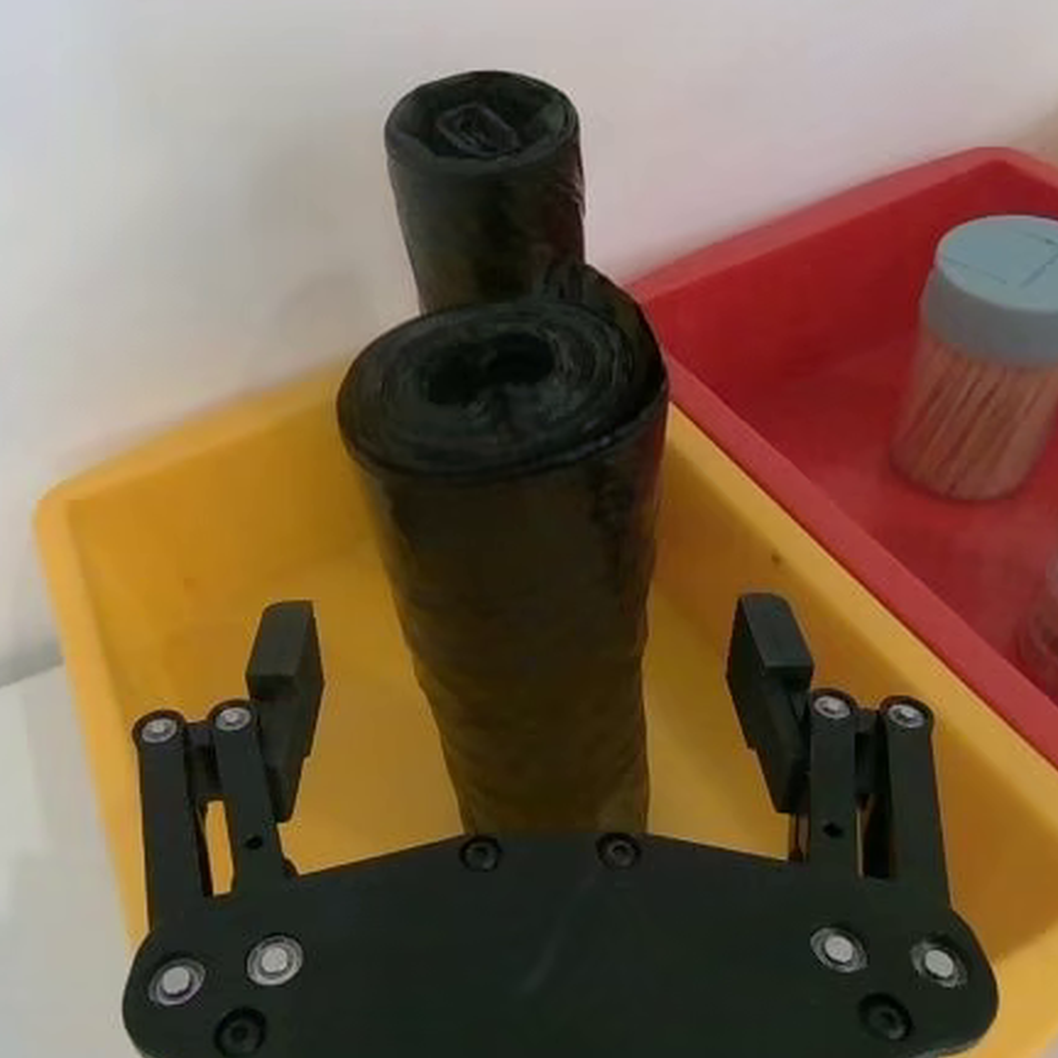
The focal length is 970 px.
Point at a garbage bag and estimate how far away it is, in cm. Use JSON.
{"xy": [515, 542], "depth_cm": 15.2}
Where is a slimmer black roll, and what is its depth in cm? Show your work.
Location: (486, 172)
Edges: (395, 200), (581, 169)
Apparent span = √((581 − 395)² + (200 − 169)²) = 189 px
Physical span ≈ 4.3 cm
Depth = focal length × physical span ÷ apparent span = 970 × 4.3 ÷ 189 = 22.1 cm
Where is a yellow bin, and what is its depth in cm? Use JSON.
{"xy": [182, 566], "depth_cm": 33.8}
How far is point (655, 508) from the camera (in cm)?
16.8
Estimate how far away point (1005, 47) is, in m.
0.358
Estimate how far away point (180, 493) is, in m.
0.320
